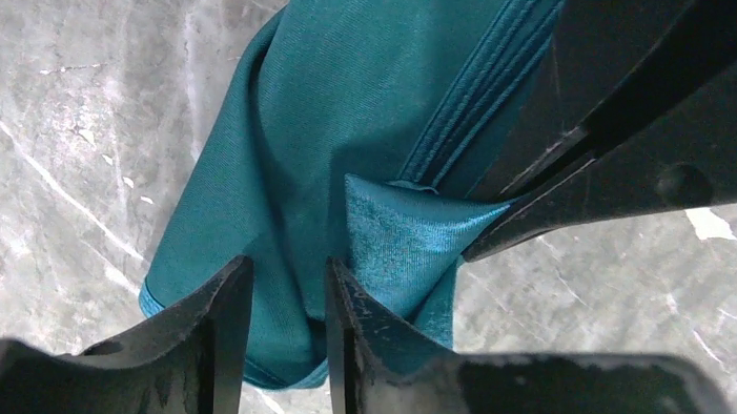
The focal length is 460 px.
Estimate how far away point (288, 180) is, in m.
0.154
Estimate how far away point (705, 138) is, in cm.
6.8
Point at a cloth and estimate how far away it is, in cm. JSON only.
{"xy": [383, 78], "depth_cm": 14.1}
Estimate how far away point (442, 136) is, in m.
0.147
